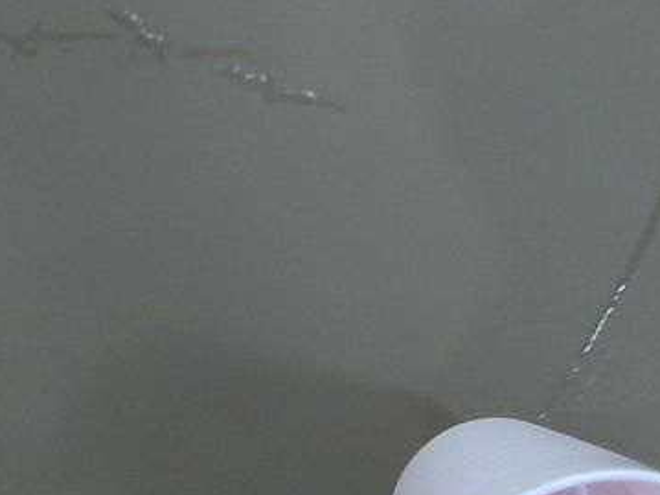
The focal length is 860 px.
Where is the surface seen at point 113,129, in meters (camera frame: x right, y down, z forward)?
(-0.063, -0.034, 0.249)

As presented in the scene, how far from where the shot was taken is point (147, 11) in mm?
252

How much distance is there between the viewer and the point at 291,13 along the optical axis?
258 mm

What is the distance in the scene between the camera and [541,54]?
267mm

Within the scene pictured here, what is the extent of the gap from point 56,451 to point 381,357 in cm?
9.6

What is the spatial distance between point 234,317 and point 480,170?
8.7 centimetres

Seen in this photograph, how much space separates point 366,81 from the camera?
259mm

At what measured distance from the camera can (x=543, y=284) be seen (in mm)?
263

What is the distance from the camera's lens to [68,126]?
0.812ft

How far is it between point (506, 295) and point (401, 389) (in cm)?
4.3

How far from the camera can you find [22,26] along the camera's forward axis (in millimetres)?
247

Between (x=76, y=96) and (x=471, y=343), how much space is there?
0.451ft

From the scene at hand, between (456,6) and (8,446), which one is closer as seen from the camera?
(8,446)

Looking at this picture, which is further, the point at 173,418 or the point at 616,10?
the point at 616,10

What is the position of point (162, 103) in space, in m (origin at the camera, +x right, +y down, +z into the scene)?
(-0.049, -0.042, 0.251)

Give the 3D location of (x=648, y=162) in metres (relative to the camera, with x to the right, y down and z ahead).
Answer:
(0.101, -0.027, 0.269)

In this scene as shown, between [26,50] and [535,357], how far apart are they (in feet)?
0.578

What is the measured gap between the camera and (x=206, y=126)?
0.828 feet

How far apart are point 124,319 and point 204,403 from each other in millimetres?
34

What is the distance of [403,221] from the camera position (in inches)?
10.17

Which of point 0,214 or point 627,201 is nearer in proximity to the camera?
point 0,214
